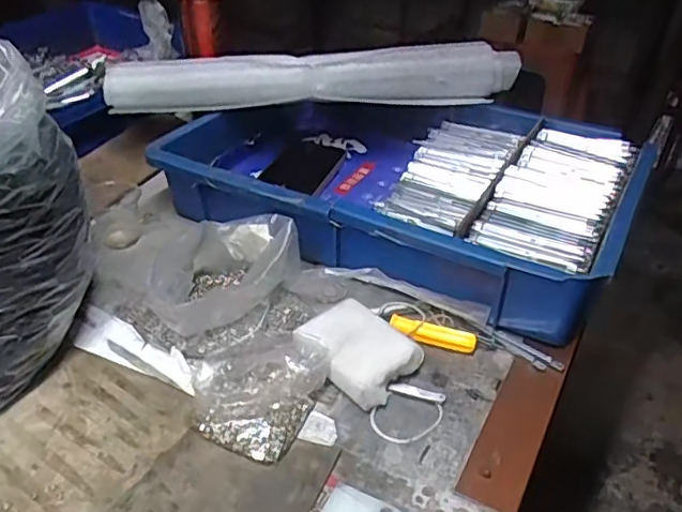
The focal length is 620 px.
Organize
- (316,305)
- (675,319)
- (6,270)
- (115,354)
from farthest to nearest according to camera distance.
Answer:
(675,319) > (316,305) > (115,354) > (6,270)

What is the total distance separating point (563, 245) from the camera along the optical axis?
0.49m

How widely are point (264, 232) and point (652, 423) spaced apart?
1001 mm

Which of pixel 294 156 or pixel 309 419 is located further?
pixel 294 156

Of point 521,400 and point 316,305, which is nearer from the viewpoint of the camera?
point 521,400

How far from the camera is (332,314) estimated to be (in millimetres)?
479

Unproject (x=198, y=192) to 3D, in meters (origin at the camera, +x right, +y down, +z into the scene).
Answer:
(-0.133, -0.060, 0.582)

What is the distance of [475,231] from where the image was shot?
0.51 meters

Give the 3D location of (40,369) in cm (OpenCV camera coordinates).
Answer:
(-21.6, 8.1, 44.5)

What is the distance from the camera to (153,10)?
2.504 feet

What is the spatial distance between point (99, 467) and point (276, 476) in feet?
0.38

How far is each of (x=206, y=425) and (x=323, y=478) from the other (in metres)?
0.09

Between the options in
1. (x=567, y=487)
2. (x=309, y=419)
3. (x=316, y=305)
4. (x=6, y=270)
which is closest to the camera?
(x=6, y=270)

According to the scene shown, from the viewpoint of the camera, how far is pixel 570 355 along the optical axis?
0.47 metres

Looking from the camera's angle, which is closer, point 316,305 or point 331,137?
point 316,305

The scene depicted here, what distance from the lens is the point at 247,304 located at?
0.48 meters

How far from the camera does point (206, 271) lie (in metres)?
0.55

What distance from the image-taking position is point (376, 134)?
0.76m

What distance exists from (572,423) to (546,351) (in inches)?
30.92

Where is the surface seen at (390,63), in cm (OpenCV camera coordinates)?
(5.1, -19.8, 63.9)

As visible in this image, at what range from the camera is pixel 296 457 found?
1.329 feet

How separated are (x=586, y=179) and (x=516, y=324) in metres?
0.17

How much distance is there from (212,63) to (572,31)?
1132 mm
